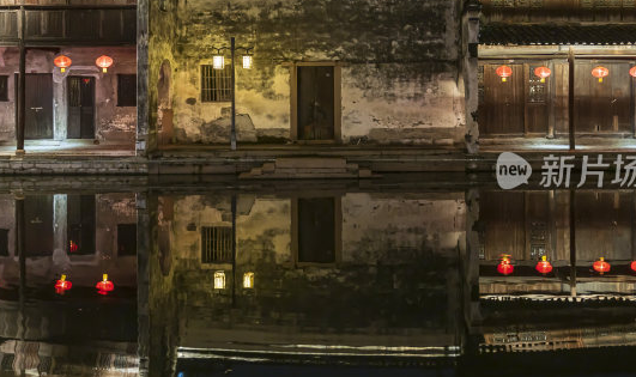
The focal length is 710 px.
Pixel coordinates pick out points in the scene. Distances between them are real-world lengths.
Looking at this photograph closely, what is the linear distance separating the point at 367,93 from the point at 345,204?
8853mm

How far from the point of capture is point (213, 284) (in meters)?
6.53

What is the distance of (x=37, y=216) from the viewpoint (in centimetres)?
1085

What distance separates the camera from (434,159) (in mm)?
18064

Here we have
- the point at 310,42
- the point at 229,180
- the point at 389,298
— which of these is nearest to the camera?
the point at 389,298

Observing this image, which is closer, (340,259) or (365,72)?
(340,259)

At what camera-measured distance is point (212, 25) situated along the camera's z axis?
67.1 ft

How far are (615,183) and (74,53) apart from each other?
1613 cm

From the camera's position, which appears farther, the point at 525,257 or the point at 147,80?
the point at 147,80

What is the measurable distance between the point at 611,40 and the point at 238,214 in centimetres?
1440

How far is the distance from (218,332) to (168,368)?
0.81 m

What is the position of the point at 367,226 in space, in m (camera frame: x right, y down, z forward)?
(0.67, 0.53, 9.78)

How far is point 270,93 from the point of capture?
67.2 ft

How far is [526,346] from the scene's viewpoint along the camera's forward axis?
4773mm

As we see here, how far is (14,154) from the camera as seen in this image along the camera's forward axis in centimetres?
1852

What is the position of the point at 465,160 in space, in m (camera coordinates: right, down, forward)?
(3.71, -0.70, 17.98)

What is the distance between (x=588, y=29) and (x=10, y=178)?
56.1 feet

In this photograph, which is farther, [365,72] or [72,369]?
[365,72]

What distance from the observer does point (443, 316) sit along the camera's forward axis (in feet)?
18.1

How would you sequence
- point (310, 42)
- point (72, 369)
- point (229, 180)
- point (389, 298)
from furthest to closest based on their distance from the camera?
point (310, 42) > point (229, 180) > point (389, 298) > point (72, 369)

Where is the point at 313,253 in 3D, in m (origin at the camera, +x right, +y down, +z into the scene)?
(-0.06, 0.72, 7.94)

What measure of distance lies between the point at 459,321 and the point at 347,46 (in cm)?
1587

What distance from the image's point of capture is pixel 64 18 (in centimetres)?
1840
